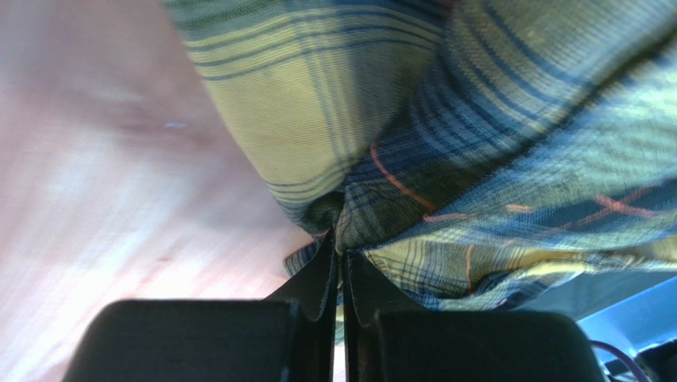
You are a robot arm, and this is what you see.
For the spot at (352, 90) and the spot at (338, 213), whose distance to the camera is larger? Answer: The spot at (338, 213) is more distant.
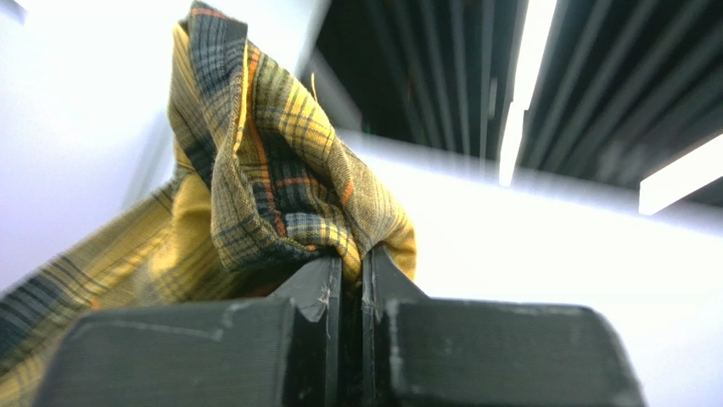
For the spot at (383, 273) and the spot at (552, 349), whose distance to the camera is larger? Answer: The spot at (383, 273) is more distant.
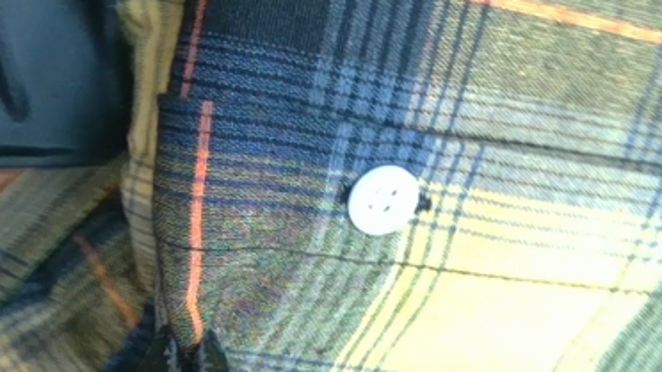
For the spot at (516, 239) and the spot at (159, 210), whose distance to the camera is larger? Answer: The spot at (516, 239) is more distant.
